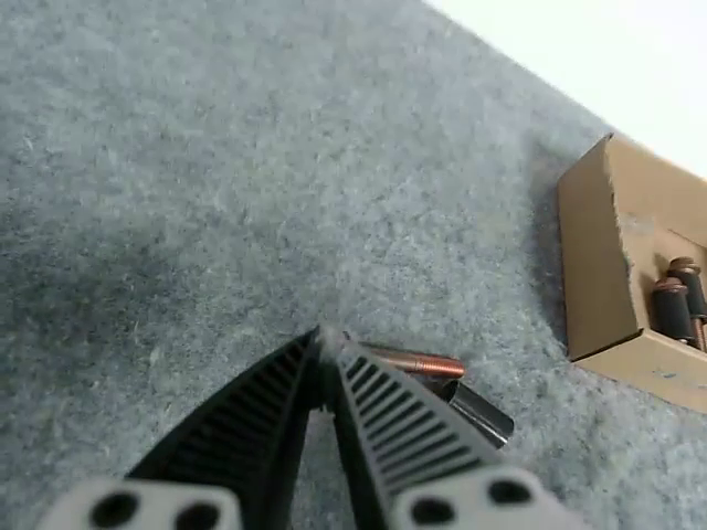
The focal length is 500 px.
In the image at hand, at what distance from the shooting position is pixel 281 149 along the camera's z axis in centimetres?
28.7

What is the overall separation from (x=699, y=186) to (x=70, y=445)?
1.330 feet

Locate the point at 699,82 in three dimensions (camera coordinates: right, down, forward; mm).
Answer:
(279, -146, 400)

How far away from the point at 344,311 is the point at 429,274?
0.199 ft

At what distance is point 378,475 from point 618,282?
0.240 metres

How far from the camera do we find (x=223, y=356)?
217 millimetres

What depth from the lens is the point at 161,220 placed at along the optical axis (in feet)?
0.781

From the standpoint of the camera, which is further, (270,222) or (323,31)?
(323,31)

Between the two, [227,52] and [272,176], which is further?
[227,52]

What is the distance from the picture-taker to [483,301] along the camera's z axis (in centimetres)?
28.7

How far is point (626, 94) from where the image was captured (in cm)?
42.9

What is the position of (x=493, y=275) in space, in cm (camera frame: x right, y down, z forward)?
(8.5, 0.7, 30.1)

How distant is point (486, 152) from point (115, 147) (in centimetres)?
24.3

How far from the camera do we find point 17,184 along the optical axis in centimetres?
22.1

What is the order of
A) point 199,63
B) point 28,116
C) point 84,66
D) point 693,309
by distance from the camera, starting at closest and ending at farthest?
1. point 28,116
2. point 84,66
3. point 199,63
4. point 693,309

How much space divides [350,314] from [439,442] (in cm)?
16.3

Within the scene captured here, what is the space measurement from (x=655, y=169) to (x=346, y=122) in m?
0.217

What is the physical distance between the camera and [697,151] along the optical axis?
1.441ft

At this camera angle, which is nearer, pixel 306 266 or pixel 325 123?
pixel 306 266

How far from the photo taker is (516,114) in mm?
399

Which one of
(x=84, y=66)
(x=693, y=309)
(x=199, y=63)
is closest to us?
(x=84, y=66)

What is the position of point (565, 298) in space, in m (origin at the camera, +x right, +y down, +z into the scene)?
(0.133, 0.022, 0.314)

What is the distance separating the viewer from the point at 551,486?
0.244m
